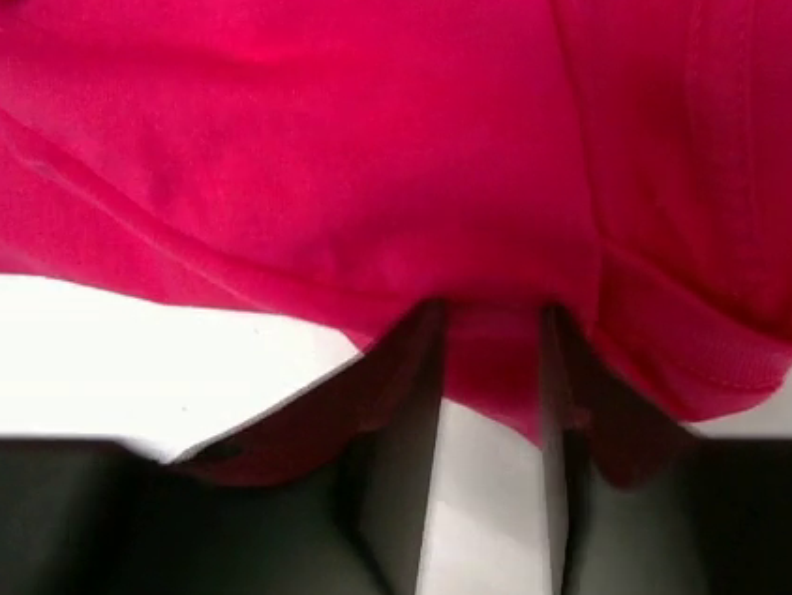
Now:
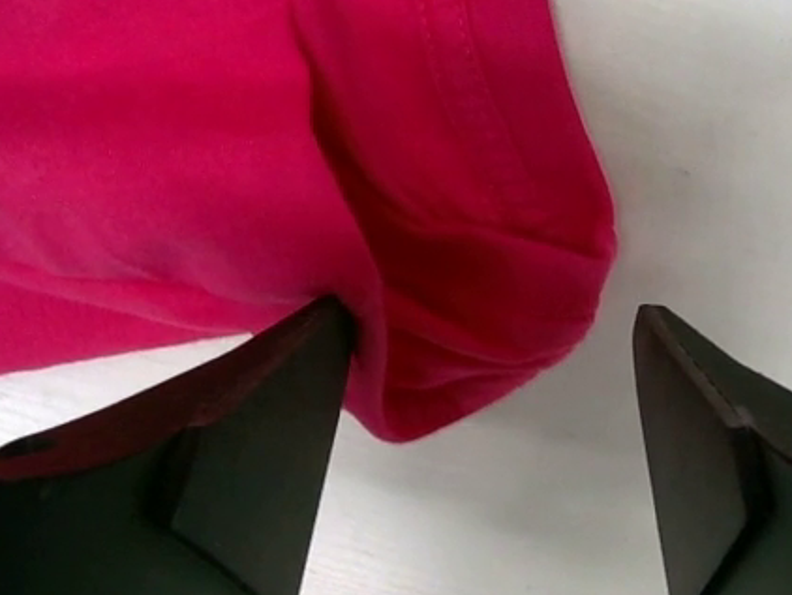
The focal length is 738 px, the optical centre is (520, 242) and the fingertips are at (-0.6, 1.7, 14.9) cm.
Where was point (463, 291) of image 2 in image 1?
[646, 342]
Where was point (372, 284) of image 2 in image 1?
[588, 307]
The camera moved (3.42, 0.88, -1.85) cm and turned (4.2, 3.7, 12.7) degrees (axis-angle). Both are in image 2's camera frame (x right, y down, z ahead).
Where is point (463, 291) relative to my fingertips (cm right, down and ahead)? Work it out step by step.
Same point in image 1: (646, 342)
Lens distortion: small
Corrected for the turn = (646, 342) rotated by (-4.2, -3.7, -12.7) degrees = (624, 371)
Disparity in x = 624 − 463 = 161 px
Pixels from centre = 624 − 520 = 104 px
Depth = (focal length × move right − pixels from centre × move ahead) ÷ disparity = (738 × 3.42 − 104 × (-1.85)) ÷ 161 = (2523.96 − (-192.4)) ÷ 161 = 2716.36 ÷ 161 = 16.9 cm
Right of the camera = (x − centre x) × depth ÷ focal length = (463 − 520) × 16.9 ÷ 738 = -1.3 cm
Down from the camera = (y − centre y) × depth ÷ focal length = (291 − 242) × 16.9 ÷ 738 = 1.1 cm
From the fingertips = (right, down, depth) − fingertips = (-1.3, 1.1, 16.9) − (-0.6, 1.7, 14.9) = (-0.7, -0.6, 2.0) cm
Is that point where the fingertips would close? no
